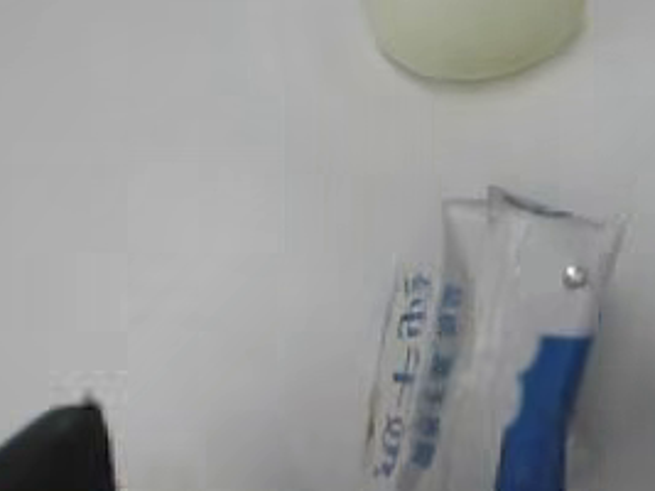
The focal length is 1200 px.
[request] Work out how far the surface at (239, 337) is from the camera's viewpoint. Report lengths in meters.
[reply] 0.341 meters
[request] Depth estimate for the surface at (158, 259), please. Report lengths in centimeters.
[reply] 34.5 centimeters
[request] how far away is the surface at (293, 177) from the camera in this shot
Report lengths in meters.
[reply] 0.348 meters
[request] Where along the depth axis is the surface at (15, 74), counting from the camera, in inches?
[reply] 13.9 inches
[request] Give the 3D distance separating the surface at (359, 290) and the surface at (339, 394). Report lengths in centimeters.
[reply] 2.9 centimeters
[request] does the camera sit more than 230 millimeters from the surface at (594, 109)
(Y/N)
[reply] Y
